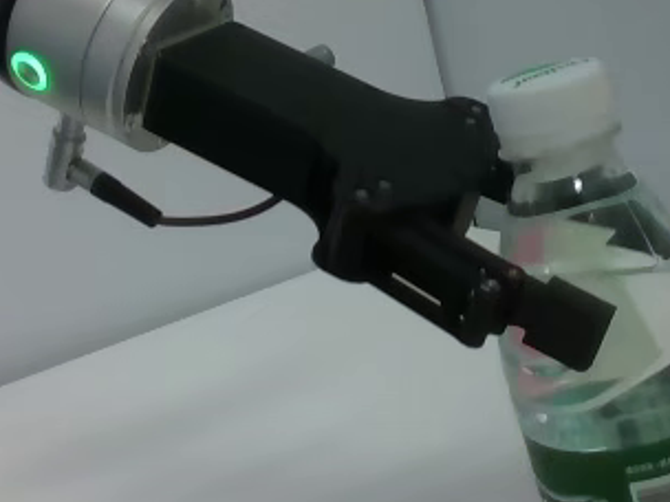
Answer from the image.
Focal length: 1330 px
In the comparison between the spot at pixel 327,298 and the spot at pixel 217,437, the closer to the camera is the spot at pixel 217,437.
The picture puts the spot at pixel 230,258 at a depth of 0.909 meters.
The spot at pixel 527,9 appears at a camera distance of 0.838 meters.
